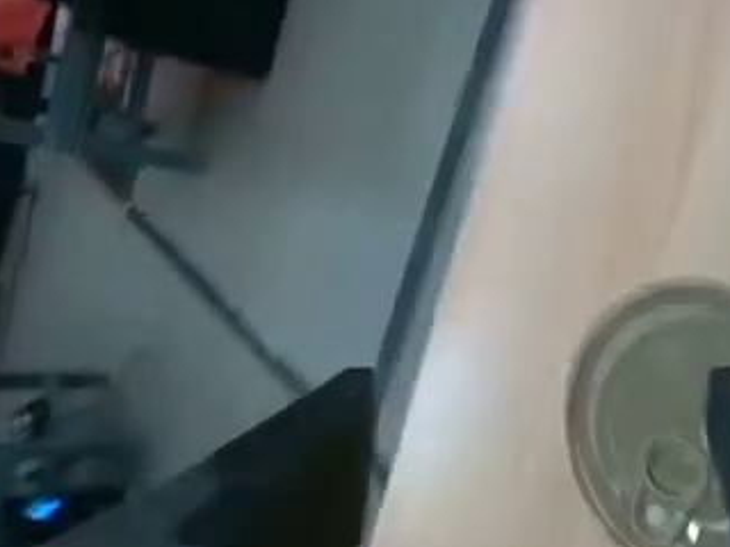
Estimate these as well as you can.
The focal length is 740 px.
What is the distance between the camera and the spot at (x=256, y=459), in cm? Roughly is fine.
Approximately 8 cm.
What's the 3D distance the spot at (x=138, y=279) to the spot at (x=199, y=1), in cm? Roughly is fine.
My estimate is 131 cm.
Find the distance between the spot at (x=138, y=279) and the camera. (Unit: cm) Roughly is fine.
Around 324 cm.
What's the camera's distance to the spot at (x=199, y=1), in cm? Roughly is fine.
Approximately 236 cm.
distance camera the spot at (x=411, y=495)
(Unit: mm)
353 mm from the camera.
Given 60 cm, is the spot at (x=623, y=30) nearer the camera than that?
Yes
